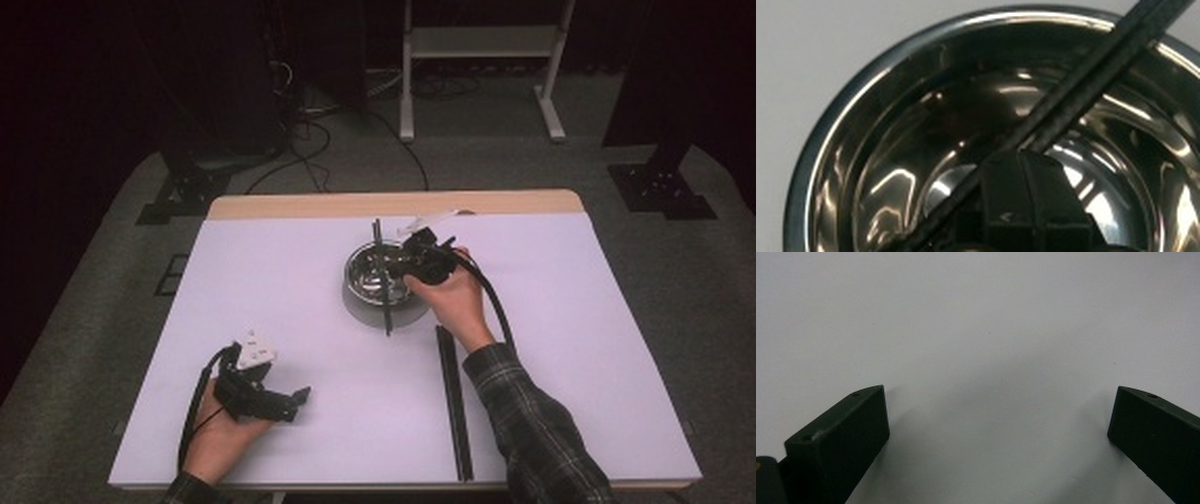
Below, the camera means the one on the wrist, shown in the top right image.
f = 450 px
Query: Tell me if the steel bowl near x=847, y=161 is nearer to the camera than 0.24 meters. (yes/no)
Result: yes
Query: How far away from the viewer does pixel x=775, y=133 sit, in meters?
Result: 0.205
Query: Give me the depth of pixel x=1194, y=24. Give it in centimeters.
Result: 22.0
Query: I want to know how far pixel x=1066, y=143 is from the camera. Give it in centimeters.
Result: 17.2
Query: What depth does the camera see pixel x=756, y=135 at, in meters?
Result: 0.205
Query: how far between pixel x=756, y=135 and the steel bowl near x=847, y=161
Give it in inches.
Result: 3.5
